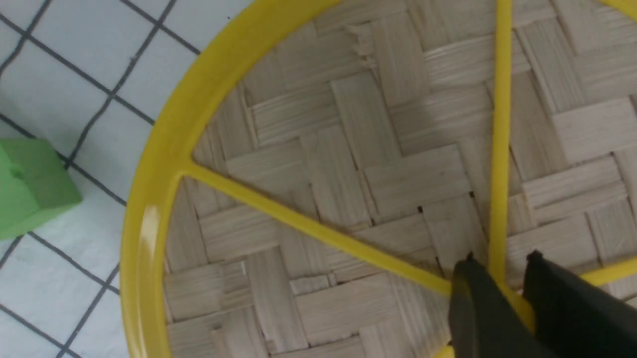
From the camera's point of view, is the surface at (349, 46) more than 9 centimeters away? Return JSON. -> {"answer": true}
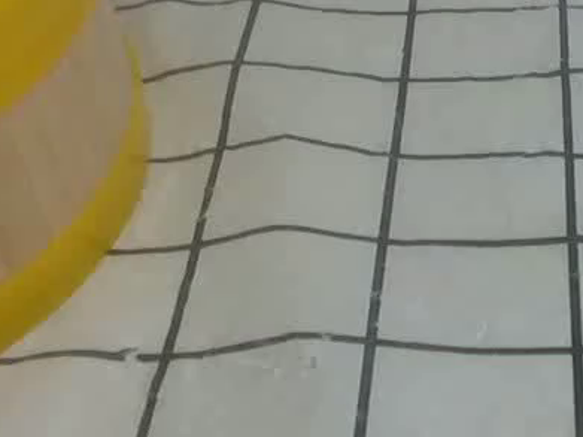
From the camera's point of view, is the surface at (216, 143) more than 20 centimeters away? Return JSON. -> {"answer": true}
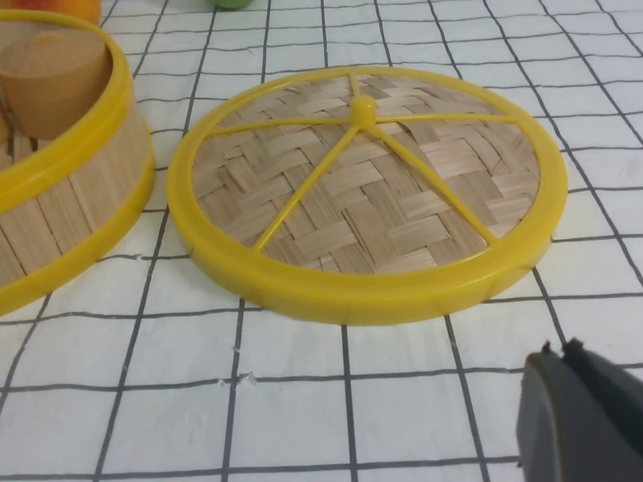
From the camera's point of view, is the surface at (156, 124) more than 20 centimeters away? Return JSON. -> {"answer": true}
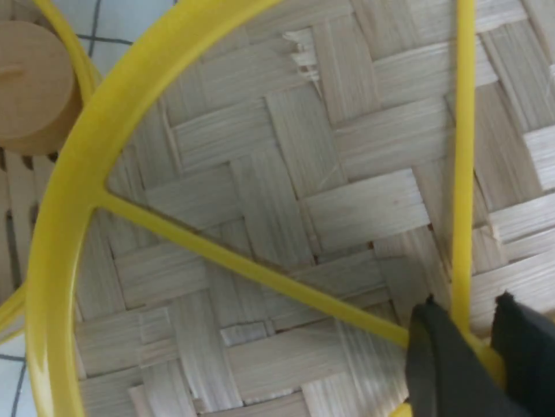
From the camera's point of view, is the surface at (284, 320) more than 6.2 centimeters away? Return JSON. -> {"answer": true}
